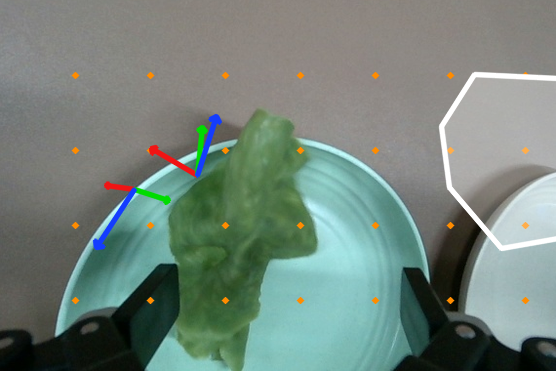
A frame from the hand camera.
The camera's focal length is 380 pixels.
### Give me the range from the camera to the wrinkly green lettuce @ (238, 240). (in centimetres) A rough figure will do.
Looks like 17 centimetres.

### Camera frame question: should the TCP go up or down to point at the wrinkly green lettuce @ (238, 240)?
Nudge it up.

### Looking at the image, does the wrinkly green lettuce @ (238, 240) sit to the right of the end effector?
no

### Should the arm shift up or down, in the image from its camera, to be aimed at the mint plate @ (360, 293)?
Camera frame says down.

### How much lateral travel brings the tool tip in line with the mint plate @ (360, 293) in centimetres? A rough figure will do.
For the mint plate @ (360, 293): 4 centimetres right.

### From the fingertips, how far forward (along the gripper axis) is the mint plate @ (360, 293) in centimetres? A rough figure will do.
Roughly 7 centimetres ahead of the tips.

